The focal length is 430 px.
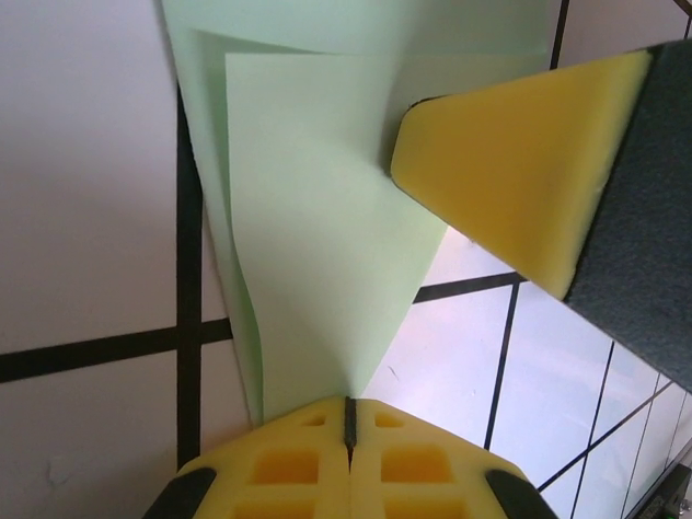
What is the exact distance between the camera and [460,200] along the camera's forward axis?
0.073 meters

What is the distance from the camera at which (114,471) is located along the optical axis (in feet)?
0.219

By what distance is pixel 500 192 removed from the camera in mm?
68

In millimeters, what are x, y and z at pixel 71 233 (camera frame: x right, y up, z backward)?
(-36, 3, -56)

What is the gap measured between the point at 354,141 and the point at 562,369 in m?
0.139

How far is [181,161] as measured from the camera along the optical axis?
63 mm

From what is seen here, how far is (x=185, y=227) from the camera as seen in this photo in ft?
0.216

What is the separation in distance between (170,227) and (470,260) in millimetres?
78

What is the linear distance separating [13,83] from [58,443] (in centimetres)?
4.8

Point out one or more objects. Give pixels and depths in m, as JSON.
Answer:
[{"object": "sheet", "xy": [314, 217], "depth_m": 0.080}]

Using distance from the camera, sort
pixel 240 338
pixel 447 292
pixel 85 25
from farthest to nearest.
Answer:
1. pixel 447 292
2. pixel 240 338
3. pixel 85 25

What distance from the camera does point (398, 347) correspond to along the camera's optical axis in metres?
0.104

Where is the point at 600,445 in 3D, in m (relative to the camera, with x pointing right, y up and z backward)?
(0.135, -0.099, -0.228)

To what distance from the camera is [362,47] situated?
79mm

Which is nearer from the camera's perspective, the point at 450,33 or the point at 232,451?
the point at 232,451

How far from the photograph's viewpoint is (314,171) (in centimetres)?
7.8

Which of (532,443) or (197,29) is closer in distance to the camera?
(197,29)

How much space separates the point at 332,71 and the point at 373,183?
0.023 metres
